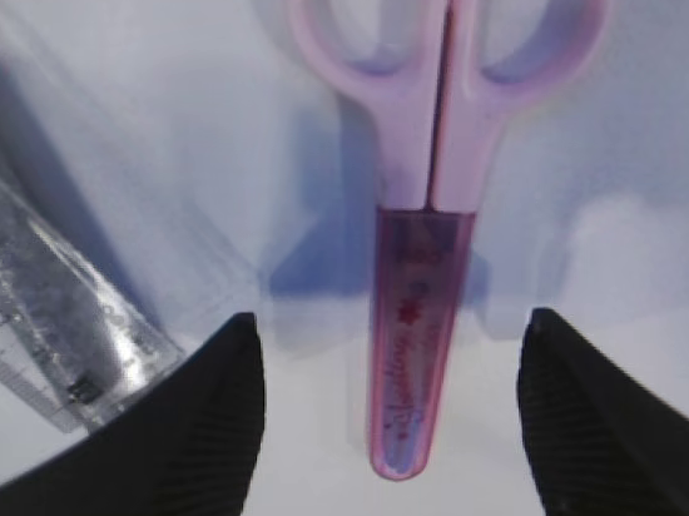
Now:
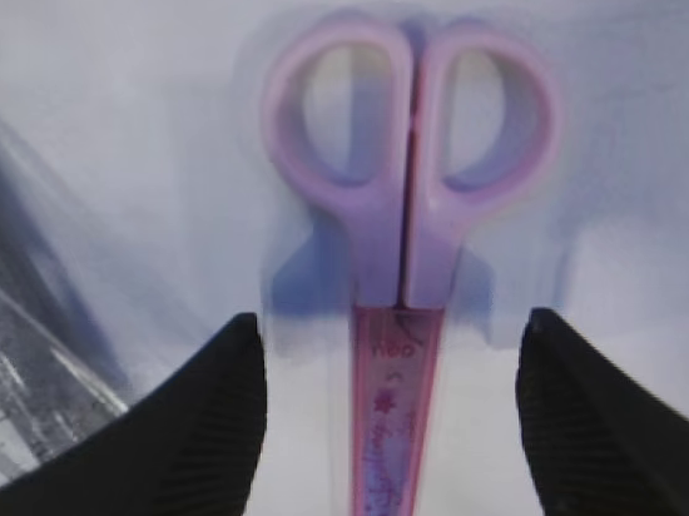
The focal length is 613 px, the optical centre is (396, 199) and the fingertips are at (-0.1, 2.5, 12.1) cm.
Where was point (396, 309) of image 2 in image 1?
[425, 213]
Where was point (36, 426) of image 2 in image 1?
[38, 332]
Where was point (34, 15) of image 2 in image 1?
out of view
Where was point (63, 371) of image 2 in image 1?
[66, 272]
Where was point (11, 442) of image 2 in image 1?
[12, 349]
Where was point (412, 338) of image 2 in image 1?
[440, 245]
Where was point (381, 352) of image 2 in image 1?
[407, 260]
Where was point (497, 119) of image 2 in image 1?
[540, 5]
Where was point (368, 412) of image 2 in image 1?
[391, 322]
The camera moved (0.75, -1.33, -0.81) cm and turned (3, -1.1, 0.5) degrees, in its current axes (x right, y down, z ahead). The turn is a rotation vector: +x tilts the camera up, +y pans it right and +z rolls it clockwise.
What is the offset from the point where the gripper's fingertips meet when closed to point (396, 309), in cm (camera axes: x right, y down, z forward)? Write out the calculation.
Same point in image 1: (425, 213)
Lens distortion: small
Without the rotation = (425, 213) rotated by (-3, 1.1, -0.5) degrees = (437, 245)
Shift in y = 245 − 309 = -64 px
Pixels from centre = 245 − 199 = 46 px
Depth = (focal length × move down − pixels from centre × move ahead) ÷ shift = (613 × (-1.33) − 46 × (-0.81)) ÷ (-64) = (-815.29 − (-37.26)) ÷ (-64) = -778.03 ÷ (-64) = 12.2 cm
Right of the camera = (x − centre x) × depth ÷ focal length = (396 − 396) × 12.2 ÷ 613 = 0.0 cm
Down from the camera = (y − centre y) × depth ÷ focal length = (309 − 199) × 12.2 ÷ 613 = 2.2 cm
From the fingertips = (right, down, depth) − fingertips = (0.0, 2.2, 12.2) − (-0.1, 2.5, 12.1) = (0.1, -0.3, 0.1) cm
Between the fingers? yes
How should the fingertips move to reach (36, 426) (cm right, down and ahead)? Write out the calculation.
Same point in image 1: (38, 332)
Lens distortion: small
Without the rotation = (38, 332) rotated by (-3, 1.1, -0.5) degrees = (50, 367)
Shift in y = 367 − 426 = -59 px
Pixels from centre = 367 − 199 = 168 px
Depth = (focal length × move down − pixels from centre × move ahead) ÷ shift = (613 × (-1.33) − 168 × (-0.81)) ÷ (-59) = (-815.29 − (-136.08)) ÷ (-59) = -679.21 ÷ (-59) = 11.5 cm
Right of the camera = (x − centre x) × depth ÷ focal length = (36 − 396) × 11.5 ÷ 613 = -6.8 cm
Down from the camera = (y − centre y) × depth ÷ focal length = (426 − 199) × 11.5 ÷ 613 = 4.3 cm
From the fingertips = (right, down, depth) − fingertips = (-6.8, 4.3, 11.5) − (-0.1, 2.5, 12.1) = (-6.7, 1.8, -0.6) cm
Between the fingers? no
